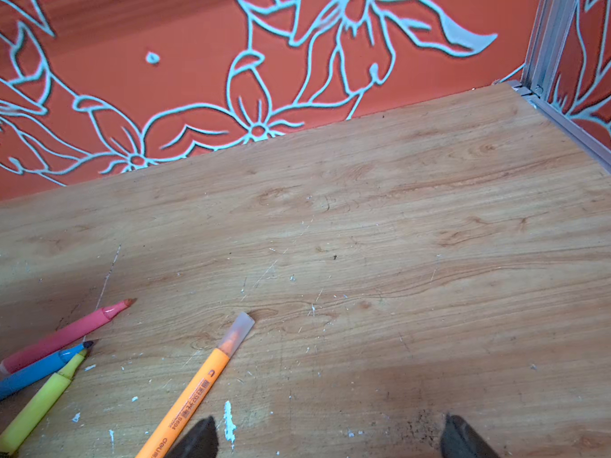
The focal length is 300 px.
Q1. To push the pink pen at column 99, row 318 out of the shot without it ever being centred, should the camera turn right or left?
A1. Right.

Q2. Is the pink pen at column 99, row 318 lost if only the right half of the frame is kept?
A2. Yes.

